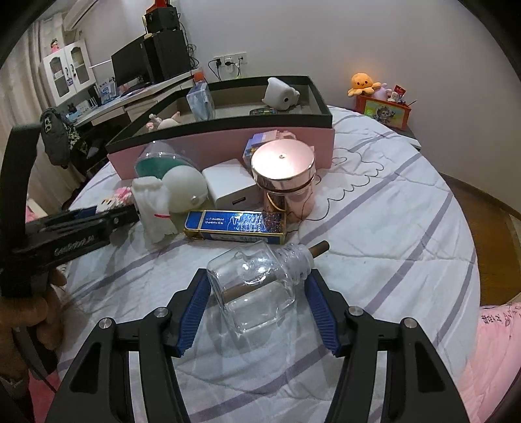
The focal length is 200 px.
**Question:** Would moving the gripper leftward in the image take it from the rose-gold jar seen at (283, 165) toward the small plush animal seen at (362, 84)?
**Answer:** No

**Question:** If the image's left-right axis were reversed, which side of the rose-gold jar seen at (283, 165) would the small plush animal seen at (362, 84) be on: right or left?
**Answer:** Left

